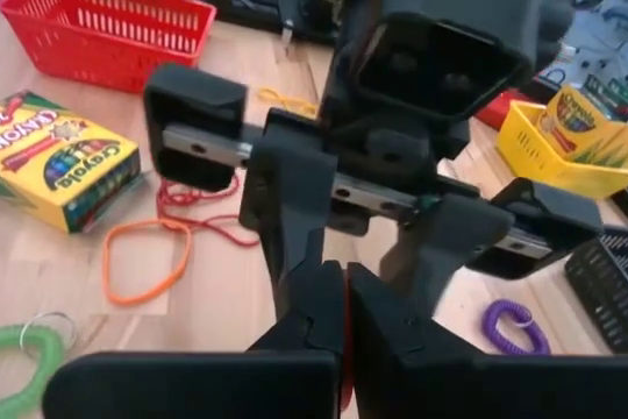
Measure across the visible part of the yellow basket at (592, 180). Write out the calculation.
Real span ≈ 15.6 cm
Opposite edges: (502, 125), (620, 189)
Span in pixels = √((620 - 502)² + (189 - 125)²) = 134 px
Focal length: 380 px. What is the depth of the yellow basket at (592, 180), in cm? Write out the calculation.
Distance = focal length × real span / span in pixels = 380 × 15.6 / 134 = 44.2 cm
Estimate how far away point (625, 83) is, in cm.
42.6
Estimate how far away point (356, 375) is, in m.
0.085
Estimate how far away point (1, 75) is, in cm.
31.7
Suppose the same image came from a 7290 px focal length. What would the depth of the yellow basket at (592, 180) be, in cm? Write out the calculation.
Distance = focal length × real span / span in pixels = 7290 × 15.6 / 134 = 848.7 cm
